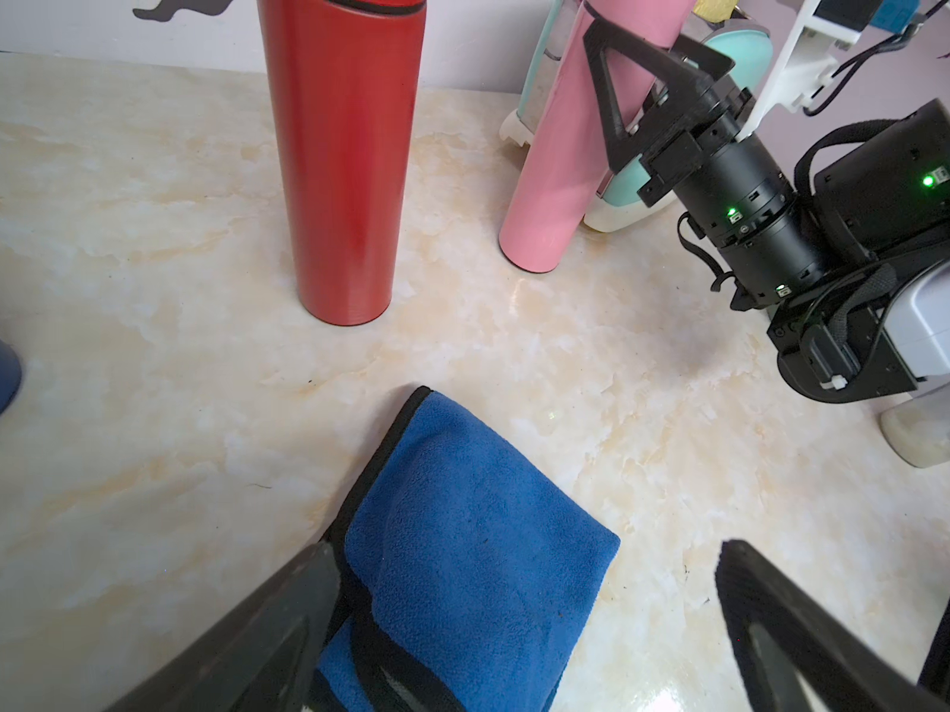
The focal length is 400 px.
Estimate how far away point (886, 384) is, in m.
0.242
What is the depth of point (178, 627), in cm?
18.1
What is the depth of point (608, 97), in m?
0.245
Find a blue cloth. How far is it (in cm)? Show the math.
Position in the image: (476, 555)
Edge pixels: (398, 646), (544, 476)
Size in pixels = √((544 - 398)² + (646 - 476)²) = 224 px
Physical size ≈ 11.4 cm
Depth = focal length × physical size / size in pixels = 400 × 11.4 / 224 = 20.4 cm
